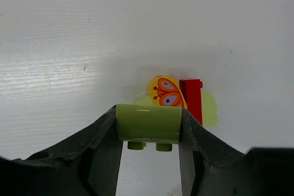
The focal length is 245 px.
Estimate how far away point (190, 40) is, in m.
0.34
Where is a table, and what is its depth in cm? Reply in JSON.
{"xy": [54, 8], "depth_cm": 30.3}
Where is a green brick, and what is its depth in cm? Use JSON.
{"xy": [148, 123], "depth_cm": 13.2}
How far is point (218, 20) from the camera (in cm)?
34.7
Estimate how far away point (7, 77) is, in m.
0.30
